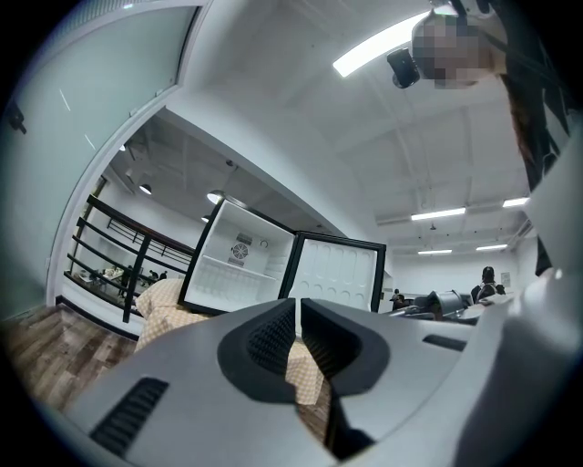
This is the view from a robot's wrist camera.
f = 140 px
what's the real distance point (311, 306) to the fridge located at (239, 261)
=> 2.3 ft
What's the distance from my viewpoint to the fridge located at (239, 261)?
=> 2.3 ft
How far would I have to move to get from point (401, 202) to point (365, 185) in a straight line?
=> 4.1 ft
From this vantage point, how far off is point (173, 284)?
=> 1.9 ft
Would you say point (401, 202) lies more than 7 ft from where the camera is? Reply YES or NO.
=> YES
